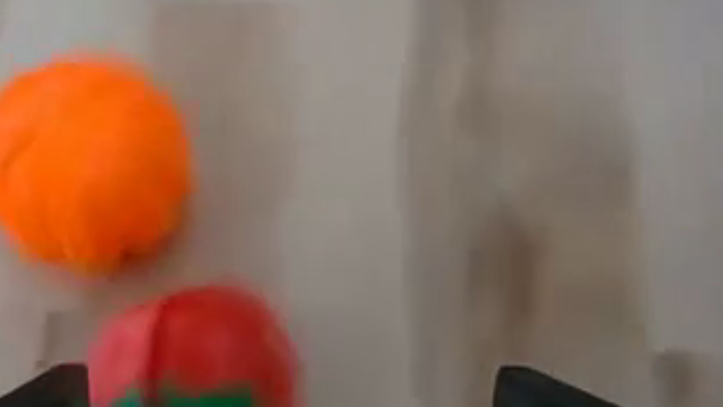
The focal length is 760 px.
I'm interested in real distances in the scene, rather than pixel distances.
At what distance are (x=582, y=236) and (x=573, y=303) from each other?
0.73 inches

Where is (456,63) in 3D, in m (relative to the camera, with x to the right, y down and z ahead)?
(0.025, -0.038, 0.221)

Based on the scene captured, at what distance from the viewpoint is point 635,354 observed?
7.47 inches

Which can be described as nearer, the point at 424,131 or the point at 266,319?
the point at 266,319

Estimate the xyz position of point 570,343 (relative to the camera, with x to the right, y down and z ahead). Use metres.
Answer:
(0.049, 0.034, 0.189)

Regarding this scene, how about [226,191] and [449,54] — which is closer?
[226,191]

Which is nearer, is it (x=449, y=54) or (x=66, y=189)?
(x=66, y=189)

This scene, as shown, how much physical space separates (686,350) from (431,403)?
62mm

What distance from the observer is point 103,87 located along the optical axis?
0.17m

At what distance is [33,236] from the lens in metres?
0.16

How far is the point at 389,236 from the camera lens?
0.645 ft

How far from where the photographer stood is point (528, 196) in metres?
0.20

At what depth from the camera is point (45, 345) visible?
174 millimetres

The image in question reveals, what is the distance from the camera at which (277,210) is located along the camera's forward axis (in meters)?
0.20

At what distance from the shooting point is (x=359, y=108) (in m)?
0.21

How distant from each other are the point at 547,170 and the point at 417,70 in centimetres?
4.5

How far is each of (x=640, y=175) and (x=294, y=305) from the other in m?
0.10
